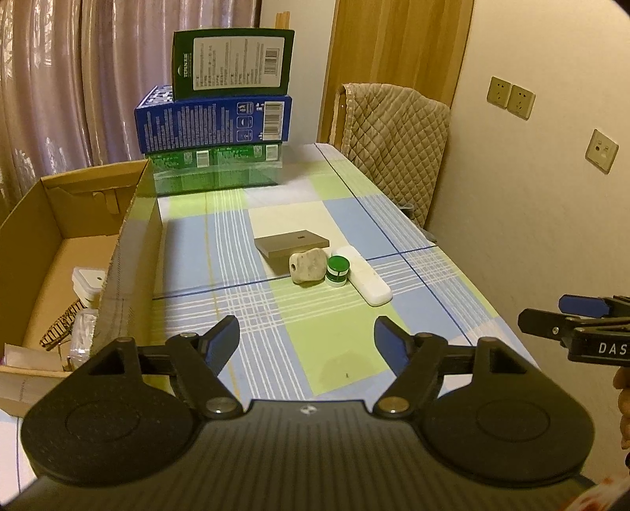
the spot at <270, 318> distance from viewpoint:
34.8cm
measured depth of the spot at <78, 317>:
21.0cm
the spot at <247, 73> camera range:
42.2cm
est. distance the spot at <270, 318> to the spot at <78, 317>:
22.2cm
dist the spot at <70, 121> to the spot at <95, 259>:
126.4cm
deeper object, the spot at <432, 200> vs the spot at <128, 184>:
the spot at <432, 200>
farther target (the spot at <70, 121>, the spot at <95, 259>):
the spot at <70, 121>
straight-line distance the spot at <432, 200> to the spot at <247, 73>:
88.5cm
